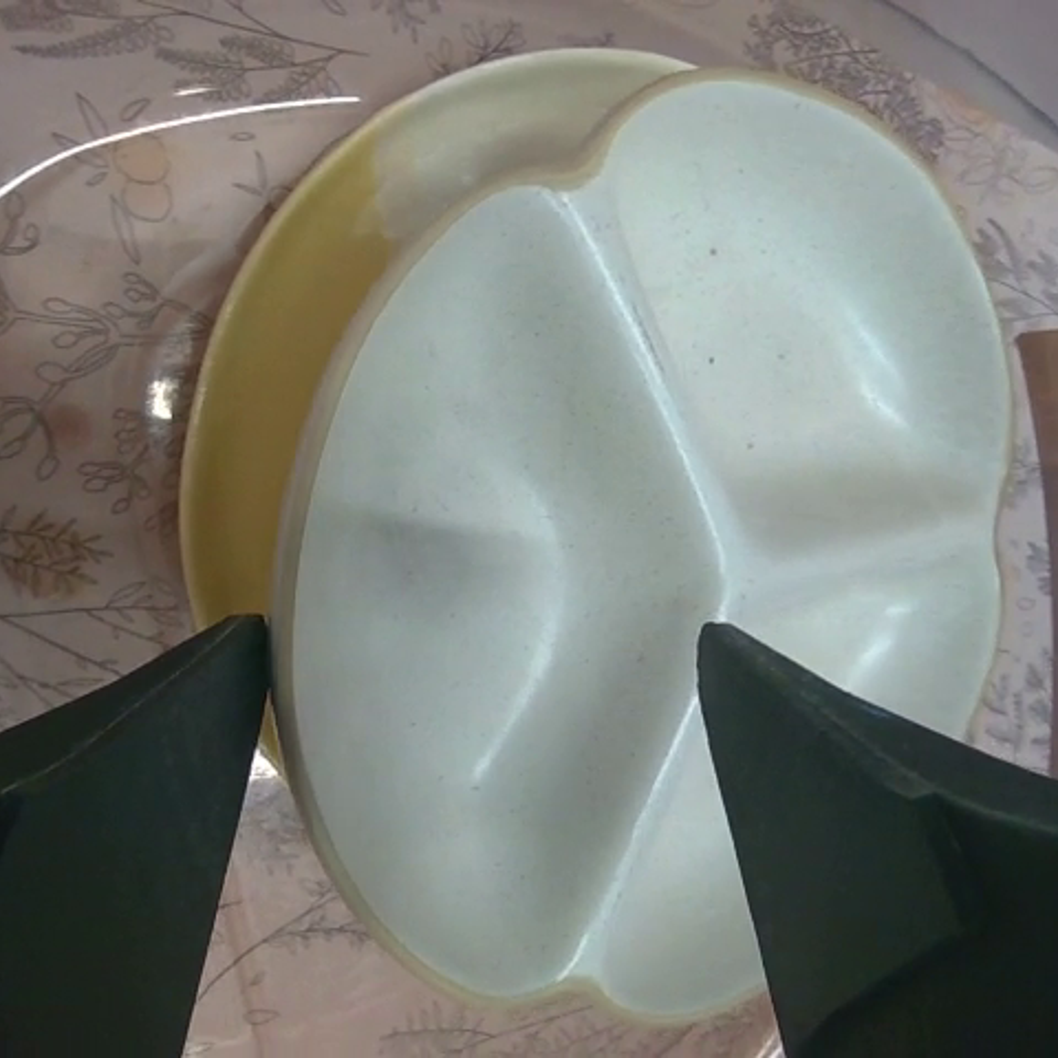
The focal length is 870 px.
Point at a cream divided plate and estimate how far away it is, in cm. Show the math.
Location: (679, 384)
Edge pixels: (585, 989), (707, 73)
Size in the image = √((707 - 585)² + (989 - 73)²) = 924 px
Real size ≈ 17.9 cm
Depth = focal length × real size / size in the image = 870 × 17.9 / 924 = 16.9 cm
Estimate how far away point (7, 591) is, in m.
0.179
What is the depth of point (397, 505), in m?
0.151
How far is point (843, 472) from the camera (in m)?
0.208
